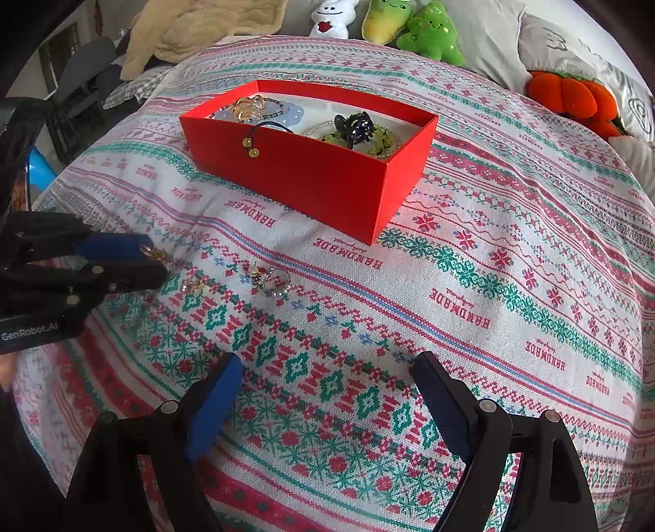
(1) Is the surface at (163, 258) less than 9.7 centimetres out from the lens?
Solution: Nope.
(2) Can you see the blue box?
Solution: Nope.
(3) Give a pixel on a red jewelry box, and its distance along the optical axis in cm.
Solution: (327, 180), 12.2 centimetres
